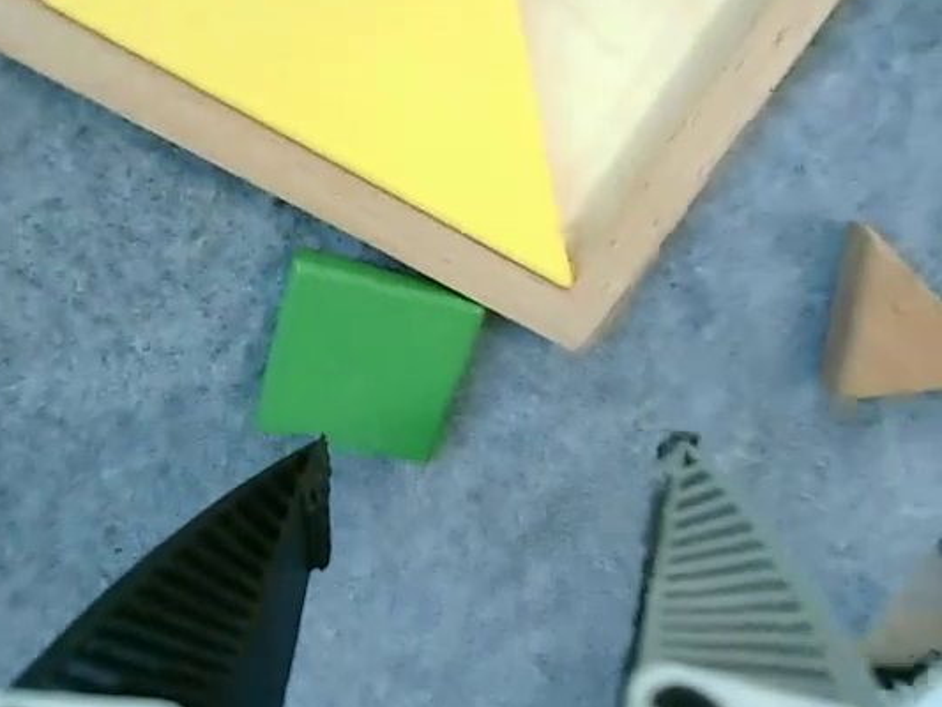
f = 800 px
What camera-frame translation would place the large yellow triangle near [366, 38] exactly where the green square near [370, 350] is (left/right, up/down, forward/back)? No need to be exact. 0 centimeters to the right, then 5 centimeters down, then 2 centimeters forward
Would the robot find the green square too wide for its fingers, which open to 2 centimeters? yes
